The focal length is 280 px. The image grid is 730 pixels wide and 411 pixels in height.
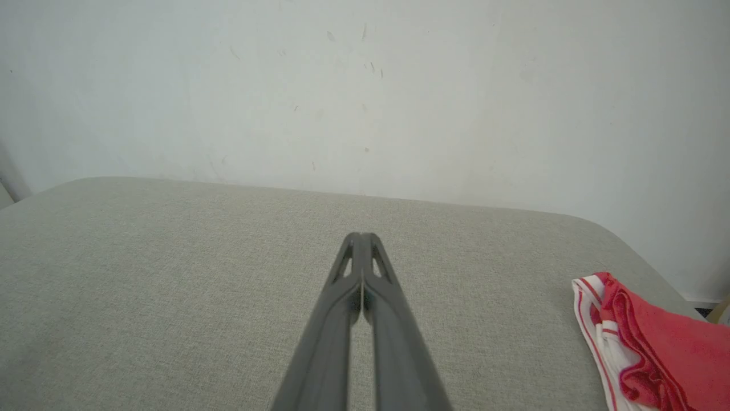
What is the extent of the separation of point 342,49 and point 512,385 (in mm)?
576

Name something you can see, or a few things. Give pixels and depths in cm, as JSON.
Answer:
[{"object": "garment", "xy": [644, 343], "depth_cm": 21.9}]

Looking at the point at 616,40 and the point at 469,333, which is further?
the point at 616,40

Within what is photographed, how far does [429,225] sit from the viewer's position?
407 mm

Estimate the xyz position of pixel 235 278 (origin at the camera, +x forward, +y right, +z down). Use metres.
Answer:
(0.300, -0.138, 0.055)

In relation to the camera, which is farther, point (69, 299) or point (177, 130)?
point (177, 130)

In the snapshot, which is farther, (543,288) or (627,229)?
(627,229)

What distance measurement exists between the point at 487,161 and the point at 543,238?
0.246 meters

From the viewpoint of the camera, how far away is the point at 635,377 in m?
0.218

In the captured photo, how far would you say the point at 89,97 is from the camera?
665 mm

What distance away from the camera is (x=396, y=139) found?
0.594 m

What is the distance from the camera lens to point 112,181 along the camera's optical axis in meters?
0.582

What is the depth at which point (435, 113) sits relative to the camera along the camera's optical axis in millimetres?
556

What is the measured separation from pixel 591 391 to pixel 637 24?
0.577 m

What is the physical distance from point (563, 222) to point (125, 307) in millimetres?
590

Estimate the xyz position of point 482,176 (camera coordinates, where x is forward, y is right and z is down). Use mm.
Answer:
(601, 251, -108)

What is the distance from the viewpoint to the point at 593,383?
218mm

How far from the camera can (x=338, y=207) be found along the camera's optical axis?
45.6cm
